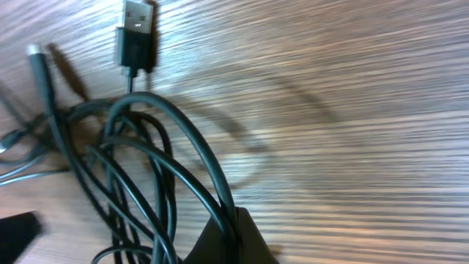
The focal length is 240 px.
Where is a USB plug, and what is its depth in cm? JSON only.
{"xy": [134, 44], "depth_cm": 11.3}
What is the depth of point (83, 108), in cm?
14.7
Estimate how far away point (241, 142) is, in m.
0.125
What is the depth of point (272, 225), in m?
0.141
